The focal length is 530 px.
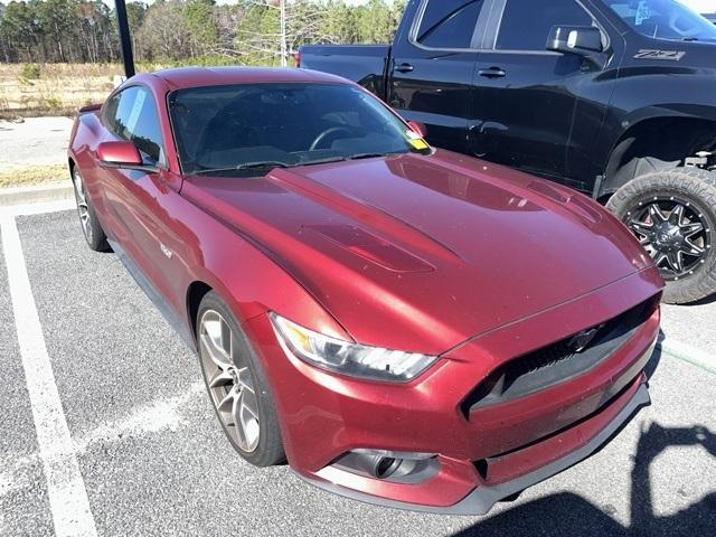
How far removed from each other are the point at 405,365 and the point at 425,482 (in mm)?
408

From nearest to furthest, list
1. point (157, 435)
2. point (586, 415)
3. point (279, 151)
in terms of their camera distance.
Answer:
1. point (586, 415)
2. point (157, 435)
3. point (279, 151)

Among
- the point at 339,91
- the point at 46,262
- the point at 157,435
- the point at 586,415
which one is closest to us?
the point at 586,415

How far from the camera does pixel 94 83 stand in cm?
1667

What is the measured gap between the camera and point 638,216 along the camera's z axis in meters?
3.69

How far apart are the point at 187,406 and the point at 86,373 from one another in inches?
27.1

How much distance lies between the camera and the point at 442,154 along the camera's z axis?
338 cm

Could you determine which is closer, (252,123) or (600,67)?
(252,123)

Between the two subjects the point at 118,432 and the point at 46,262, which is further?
the point at 46,262

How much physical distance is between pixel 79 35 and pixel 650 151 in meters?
31.6

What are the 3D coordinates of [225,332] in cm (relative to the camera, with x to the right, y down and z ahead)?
(-54, 26, 217)

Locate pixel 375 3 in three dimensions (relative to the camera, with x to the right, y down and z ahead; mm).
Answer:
(1574, -24015, 48500)

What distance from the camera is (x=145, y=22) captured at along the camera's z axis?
41344 mm

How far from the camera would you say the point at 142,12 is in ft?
153

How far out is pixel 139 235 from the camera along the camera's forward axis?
3.07 meters

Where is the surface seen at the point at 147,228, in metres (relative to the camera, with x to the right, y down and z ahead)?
(-1.14, -0.22, 2.89)

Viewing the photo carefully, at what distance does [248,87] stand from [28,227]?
329 centimetres

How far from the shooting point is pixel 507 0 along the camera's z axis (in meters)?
4.29

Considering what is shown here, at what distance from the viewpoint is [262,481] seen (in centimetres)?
219

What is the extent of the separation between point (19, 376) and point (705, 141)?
4.57 metres

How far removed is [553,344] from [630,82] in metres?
2.63

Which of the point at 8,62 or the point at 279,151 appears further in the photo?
the point at 8,62

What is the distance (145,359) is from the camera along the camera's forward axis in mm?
3051
